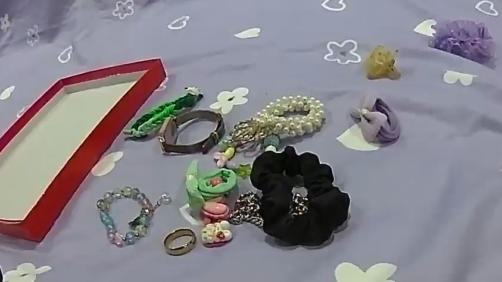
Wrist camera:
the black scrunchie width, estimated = 0.052 m
